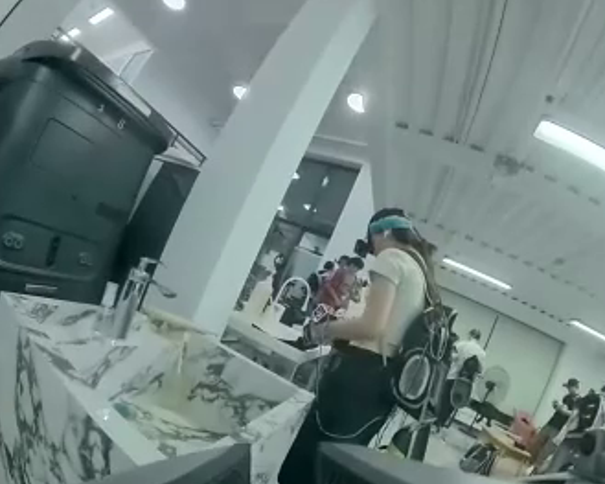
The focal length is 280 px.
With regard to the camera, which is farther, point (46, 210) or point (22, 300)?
point (46, 210)

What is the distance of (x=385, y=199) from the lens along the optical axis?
3.931 m

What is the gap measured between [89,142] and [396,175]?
3263 mm

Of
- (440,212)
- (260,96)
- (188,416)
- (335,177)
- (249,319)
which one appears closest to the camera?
(188,416)

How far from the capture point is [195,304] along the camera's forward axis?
796mm

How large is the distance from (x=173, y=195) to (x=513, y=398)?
5954 mm

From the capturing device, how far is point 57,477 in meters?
0.164

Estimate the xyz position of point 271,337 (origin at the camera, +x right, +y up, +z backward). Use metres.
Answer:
(-0.129, -0.395, -1.099)

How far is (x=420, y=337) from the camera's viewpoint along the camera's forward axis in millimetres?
851

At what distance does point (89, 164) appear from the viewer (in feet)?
2.138

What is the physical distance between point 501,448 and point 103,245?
416.3 cm

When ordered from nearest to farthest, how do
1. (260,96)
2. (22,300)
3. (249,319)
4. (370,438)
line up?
(22,300) → (370,438) → (260,96) → (249,319)

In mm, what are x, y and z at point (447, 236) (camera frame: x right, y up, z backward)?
(2238, 159, -4152)

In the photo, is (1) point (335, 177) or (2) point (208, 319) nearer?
(2) point (208, 319)

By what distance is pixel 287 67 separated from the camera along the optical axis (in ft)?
3.364

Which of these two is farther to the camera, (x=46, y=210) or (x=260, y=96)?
(x=260, y=96)

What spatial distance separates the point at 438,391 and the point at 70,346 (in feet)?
3.302

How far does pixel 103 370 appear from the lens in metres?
0.405

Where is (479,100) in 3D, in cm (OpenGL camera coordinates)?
(133.7, 114.9, -196.4)

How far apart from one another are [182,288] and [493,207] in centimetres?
347.6

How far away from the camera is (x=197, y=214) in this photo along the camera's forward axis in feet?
2.979

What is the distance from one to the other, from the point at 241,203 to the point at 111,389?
627mm

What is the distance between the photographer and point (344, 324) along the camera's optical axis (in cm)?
97.2
